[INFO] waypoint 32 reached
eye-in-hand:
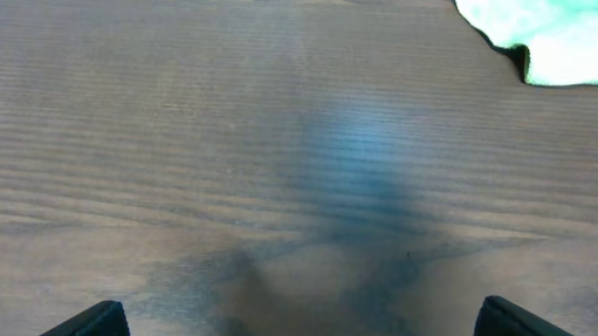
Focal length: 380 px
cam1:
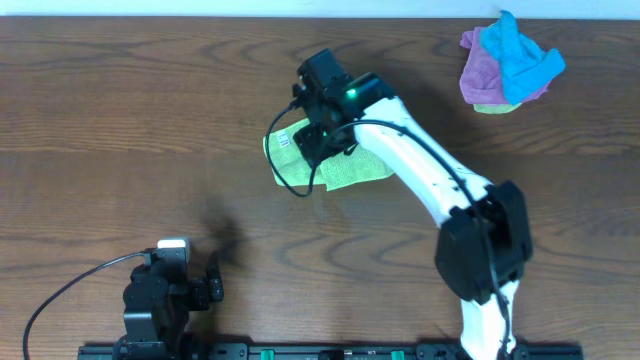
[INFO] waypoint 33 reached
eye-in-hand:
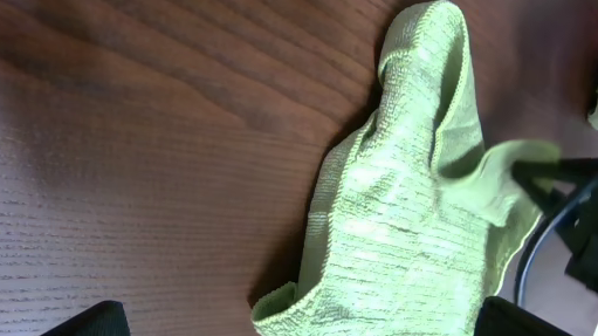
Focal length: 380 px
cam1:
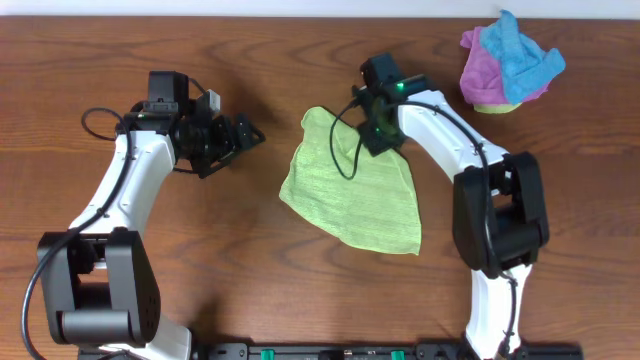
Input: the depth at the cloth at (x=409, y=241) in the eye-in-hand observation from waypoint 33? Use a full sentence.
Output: The range from the camera to the cloth at (x=409, y=241) in the eye-in-hand observation from waypoint 33 is 28.7 cm.
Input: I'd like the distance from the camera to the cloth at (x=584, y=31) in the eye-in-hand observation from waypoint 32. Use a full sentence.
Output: The distance between the lens and the cloth at (x=584, y=31) in the eye-in-hand observation from waypoint 32 is 27.5 cm.
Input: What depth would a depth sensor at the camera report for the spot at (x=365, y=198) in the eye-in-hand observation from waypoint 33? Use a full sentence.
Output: The spot at (x=365, y=198) in the eye-in-hand observation from waypoint 33 lies at roughly 24.5 cm from the camera.
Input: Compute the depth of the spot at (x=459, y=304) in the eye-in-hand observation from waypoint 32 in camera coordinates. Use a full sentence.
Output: The estimated depth of the spot at (x=459, y=304) in the eye-in-hand observation from waypoint 32 from the camera is 18.3 cm.
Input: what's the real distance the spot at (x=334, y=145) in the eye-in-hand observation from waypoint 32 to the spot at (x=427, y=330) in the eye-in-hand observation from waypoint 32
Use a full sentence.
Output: In the real scene, the spot at (x=334, y=145) in the eye-in-hand observation from waypoint 32 and the spot at (x=427, y=330) in the eye-in-hand observation from waypoint 32 are separated by 11.0 cm, point to point.
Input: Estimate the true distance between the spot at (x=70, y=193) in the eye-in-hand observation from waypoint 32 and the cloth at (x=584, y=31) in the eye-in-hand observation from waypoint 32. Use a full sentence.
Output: From the spot at (x=70, y=193) in the eye-in-hand observation from waypoint 32 to the cloth at (x=584, y=31) in the eye-in-hand observation from waypoint 32 it is 35.6 cm.
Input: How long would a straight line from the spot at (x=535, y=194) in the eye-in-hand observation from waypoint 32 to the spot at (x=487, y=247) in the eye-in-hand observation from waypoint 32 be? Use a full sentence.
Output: Measured in 3D, the distance from the spot at (x=535, y=194) in the eye-in-hand observation from waypoint 32 to the spot at (x=487, y=247) in the eye-in-hand observation from waypoint 32 is 4.6 cm.
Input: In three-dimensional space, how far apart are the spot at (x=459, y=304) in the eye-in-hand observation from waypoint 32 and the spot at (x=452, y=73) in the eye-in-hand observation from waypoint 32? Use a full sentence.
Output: The direct distance between the spot at (x=459, y=304) in the eye-in-hand observation from waypoint 32 and the spot at (x=452, y=73) in the eye-in-hand observation from waypoint 32 works out to 15.0 cm.
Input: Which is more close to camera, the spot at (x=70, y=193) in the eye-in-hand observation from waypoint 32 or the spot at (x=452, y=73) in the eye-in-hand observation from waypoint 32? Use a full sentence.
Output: Of the two, the spot at (x=70, y=193) in the eye-in-hand observation from waypoint 32 and the spot at (x=452, y=73) in the eye-in-hand observation from waypoint 32, the one nearest the camera is the spot at (x=70, y=193) in the eye-in-hand observation from waypoint 32.
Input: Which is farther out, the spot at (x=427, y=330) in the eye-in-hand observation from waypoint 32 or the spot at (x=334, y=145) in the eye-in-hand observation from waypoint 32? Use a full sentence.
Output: Given the spot at (x=427, y=330) in the eye-in-hand observation from waypoint 32 and the spot at (x=334, y=145) in the eye-in-hand observation from waypoint 32, the farther one from the lens is the spot at (x=334, y=145) in the eye-in-hand observation from waypoint 32.
